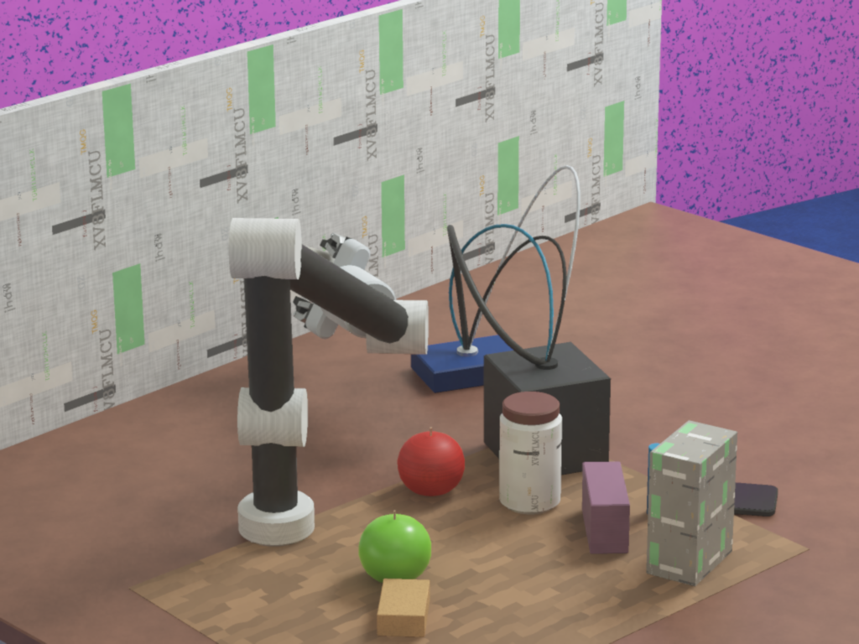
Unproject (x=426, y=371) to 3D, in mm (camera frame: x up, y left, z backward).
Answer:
(-63, 4, -3209)

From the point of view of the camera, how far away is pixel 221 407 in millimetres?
3160

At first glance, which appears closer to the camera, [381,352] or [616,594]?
[616,594]

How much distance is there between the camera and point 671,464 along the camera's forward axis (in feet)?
8.78

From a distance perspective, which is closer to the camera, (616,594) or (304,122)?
(616,594)

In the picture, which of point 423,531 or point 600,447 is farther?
point 600,447

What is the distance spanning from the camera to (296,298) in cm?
320.3

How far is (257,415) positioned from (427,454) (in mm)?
231

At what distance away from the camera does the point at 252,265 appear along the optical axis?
2669 mm

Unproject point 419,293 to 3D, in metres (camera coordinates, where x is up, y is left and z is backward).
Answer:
(0.040, 0.015, -3.517)

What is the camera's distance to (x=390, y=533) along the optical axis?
268.6 cm

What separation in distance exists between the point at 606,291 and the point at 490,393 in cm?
56.0

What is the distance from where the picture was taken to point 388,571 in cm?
268.5

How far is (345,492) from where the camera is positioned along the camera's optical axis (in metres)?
2.93

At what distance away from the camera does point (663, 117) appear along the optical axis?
237.81 inches

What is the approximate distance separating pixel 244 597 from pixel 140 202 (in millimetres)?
628

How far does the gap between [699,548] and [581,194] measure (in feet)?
3.71
